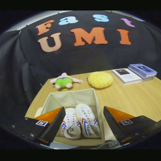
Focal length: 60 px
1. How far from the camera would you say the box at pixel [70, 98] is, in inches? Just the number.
10.2
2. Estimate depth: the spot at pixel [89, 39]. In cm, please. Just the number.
51.8
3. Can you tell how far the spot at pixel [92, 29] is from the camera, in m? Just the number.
0.462
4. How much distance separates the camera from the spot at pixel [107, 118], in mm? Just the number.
109
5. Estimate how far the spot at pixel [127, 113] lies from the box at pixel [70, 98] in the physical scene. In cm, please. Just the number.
27.9
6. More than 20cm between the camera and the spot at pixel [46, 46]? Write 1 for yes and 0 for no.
1
